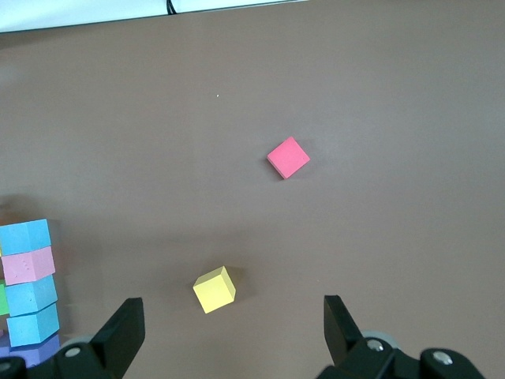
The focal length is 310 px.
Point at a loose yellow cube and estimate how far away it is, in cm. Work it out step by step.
Position in the image: (215, 289)
Endpoints: (197, 298), (232, 281)
Size in pixels = √((232 - 197)² + (298 - 281)²) = 39 px
Real size ≈ 7.6 cm
Distance from the camera = focal length × real size / size in pixels = 310 × 7.6 / 39 = 60.4 cm
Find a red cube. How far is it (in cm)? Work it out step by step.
Position in the image: (286, 157)
Endpoints: (275, 168), (301, 147)
Size in pixels = √((301 - 275)² + (168 - 147)²) = 33 px
Real size ≈ 6.4 cm
Distance from the camera = focal length × real size / size in pixels = 310 × 6.4 / 33 = 60.1 cm
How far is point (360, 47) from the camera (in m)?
0.631
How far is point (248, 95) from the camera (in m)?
0.642
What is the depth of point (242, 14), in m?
0.637
